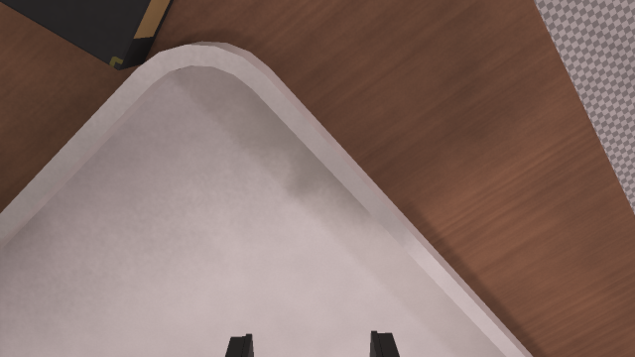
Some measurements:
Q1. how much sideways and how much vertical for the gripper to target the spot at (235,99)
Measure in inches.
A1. left: 1.2 inches, then up: 2.1 inches

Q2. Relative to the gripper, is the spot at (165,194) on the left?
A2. yes

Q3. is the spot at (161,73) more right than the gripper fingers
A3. no

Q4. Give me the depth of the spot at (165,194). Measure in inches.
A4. 6.8 inches

